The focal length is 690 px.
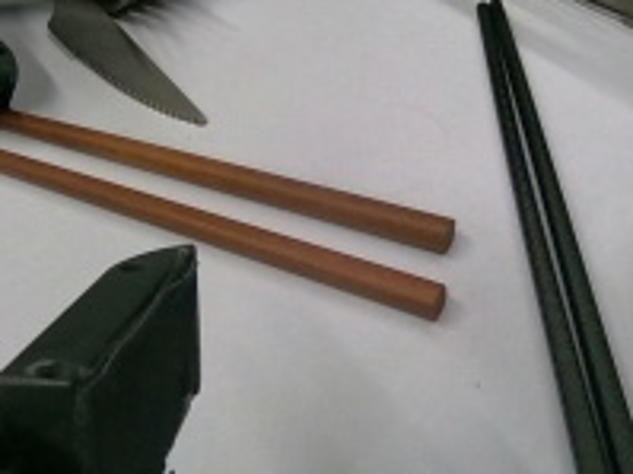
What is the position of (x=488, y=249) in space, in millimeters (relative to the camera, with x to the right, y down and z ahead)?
(42, 3, 165)

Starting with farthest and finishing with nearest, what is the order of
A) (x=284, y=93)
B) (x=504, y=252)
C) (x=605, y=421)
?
1. (x=284, y=93)
2. (x=504, y=252)
3. (x=605, y=421)

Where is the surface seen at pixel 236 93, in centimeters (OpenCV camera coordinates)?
(-2.5, -4.6, 22.4)

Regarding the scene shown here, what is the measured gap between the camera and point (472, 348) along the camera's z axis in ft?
0.49

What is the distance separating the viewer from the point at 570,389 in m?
0.14

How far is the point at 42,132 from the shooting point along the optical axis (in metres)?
0.22

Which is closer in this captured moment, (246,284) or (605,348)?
(605,348)

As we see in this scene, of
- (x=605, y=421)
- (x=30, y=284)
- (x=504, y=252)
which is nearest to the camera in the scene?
(x=605, y=421)

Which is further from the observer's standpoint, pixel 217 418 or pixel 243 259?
pixel 243 259

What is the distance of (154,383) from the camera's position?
0.08 m

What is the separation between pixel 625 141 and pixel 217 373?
0.12 meters

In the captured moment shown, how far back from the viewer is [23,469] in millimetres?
66

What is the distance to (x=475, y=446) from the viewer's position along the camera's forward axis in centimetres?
13.4

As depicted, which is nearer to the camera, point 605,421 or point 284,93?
point 605,421

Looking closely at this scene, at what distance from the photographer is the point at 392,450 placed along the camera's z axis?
5.37 inches

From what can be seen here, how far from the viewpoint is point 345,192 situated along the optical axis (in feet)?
0.59

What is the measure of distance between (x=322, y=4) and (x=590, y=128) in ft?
0.37

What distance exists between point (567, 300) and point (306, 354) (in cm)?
5.9

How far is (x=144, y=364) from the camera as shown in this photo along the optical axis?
3.00 inches

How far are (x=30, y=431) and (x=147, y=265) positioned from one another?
27mm

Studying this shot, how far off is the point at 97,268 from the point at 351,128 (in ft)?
0.27

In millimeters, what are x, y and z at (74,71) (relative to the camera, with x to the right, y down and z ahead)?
(-85, -58, 250)

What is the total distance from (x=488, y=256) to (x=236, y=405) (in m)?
0.07
